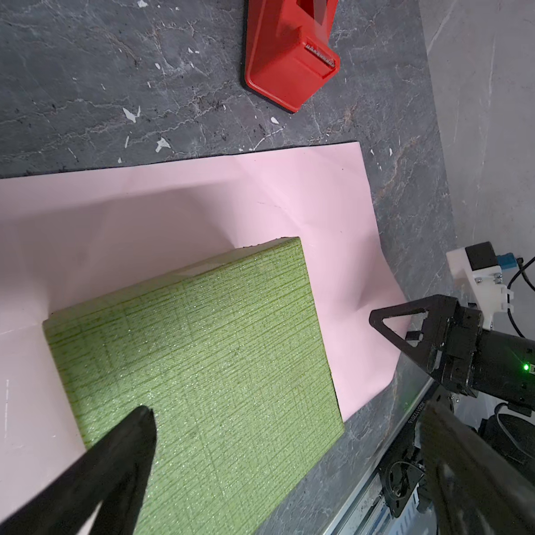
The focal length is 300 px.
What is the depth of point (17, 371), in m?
0.155
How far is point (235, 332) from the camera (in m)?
0.154
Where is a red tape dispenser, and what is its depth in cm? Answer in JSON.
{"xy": [291, 60], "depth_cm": 22.7}
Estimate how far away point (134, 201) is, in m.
0.196
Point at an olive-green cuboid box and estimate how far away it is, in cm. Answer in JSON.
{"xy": [202, 344], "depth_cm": 14.2}
